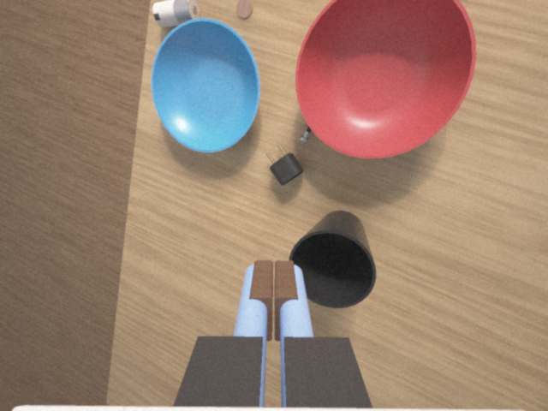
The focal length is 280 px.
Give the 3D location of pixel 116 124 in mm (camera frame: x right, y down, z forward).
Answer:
(-721, -372, 1285)

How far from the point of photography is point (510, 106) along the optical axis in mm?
278

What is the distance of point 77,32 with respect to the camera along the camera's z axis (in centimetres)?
121.3

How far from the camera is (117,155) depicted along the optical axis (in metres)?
1.334

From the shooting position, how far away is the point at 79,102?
1.318m

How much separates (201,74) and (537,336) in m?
0.519

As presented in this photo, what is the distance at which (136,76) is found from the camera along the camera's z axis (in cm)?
118.2

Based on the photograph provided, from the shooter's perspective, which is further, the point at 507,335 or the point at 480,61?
the point at 507,335

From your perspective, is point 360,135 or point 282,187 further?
point 282,187

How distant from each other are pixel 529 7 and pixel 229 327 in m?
0.547

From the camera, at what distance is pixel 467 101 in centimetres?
28.8

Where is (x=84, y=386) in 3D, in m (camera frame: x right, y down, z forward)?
(-1.378, 1.316, 2.032)

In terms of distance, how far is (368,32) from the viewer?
29.1 cm

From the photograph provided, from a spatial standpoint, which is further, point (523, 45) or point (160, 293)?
point (160, 293)

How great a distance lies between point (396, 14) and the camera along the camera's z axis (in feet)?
0.894

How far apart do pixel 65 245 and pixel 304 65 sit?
1.890 meters

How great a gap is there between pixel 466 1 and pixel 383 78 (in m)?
0.094
